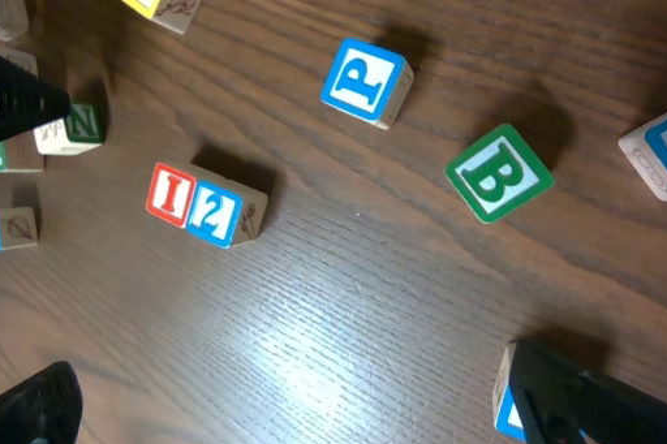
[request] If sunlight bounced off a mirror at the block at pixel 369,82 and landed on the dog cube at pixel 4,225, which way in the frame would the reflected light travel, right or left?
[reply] Left.
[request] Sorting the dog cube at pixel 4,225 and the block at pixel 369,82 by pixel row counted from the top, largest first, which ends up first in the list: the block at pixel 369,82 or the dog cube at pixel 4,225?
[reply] The dog cube.
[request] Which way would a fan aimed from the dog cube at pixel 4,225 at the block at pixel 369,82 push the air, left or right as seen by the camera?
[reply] Right.
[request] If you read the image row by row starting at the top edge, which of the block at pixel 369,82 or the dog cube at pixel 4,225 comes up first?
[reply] The block.
